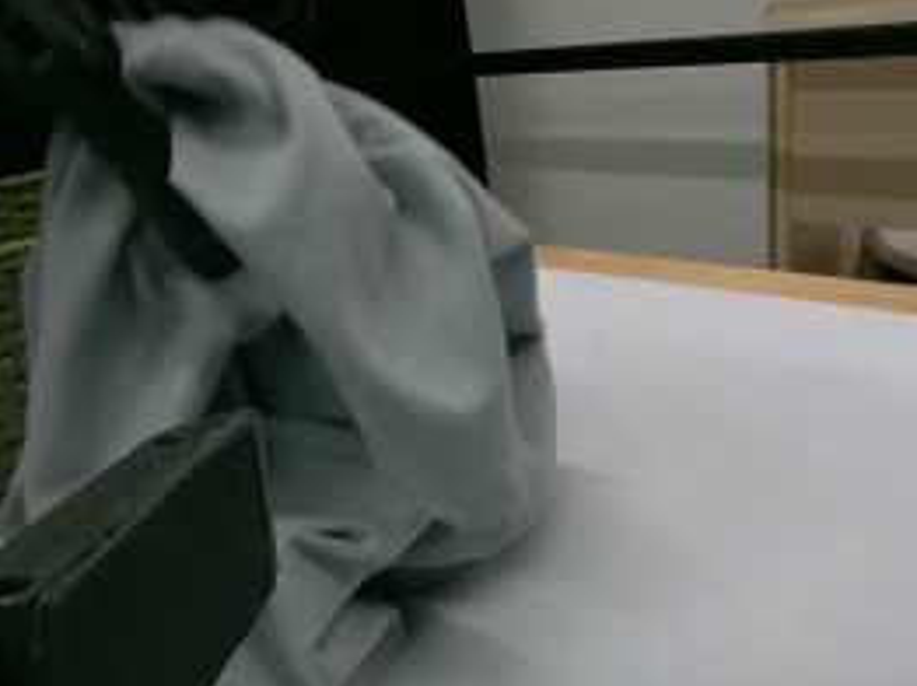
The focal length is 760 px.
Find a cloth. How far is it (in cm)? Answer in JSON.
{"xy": [372, 330], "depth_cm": 21.0}
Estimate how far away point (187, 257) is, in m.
0.206
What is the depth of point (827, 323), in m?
0.451
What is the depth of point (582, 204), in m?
1.798
